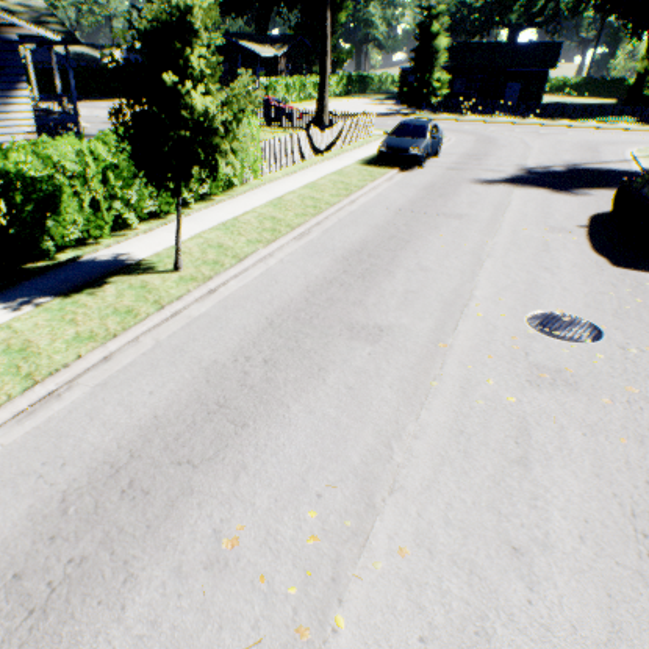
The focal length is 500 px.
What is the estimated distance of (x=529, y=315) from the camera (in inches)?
361

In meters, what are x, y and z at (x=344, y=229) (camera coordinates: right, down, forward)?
(0.47, -2.49, 13.37)

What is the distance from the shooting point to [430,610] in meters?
4.03

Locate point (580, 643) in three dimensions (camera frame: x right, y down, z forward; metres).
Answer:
(1.91, 2.41, 3.94)

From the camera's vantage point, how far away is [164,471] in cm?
510

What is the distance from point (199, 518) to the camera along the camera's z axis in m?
4.60

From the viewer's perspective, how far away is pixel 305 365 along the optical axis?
7.19m

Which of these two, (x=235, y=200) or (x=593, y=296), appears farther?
(x=235, y=200)

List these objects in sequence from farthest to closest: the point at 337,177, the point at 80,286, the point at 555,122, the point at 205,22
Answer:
1. the point at 555,122
2. the point at 337,177
3. the point at 80,286
4. the point at 205,22

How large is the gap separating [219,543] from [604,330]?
23.9ft

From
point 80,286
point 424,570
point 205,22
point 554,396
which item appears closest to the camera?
point 424,570

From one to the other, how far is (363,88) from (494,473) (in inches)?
2937

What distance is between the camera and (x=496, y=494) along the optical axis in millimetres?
5238

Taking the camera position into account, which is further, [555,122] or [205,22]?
[555,122]

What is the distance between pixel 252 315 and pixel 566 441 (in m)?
4.95

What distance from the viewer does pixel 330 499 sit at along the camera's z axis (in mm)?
4966

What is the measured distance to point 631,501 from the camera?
5342 millimetres

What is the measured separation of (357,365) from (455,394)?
54.6 inches

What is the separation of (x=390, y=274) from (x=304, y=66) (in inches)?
2700

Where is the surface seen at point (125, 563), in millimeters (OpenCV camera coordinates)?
(-1722, 2069, 4091)

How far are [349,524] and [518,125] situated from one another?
39.2 meters

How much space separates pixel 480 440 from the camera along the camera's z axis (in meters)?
6.00

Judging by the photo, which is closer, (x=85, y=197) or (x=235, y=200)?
(x=85, y=197)
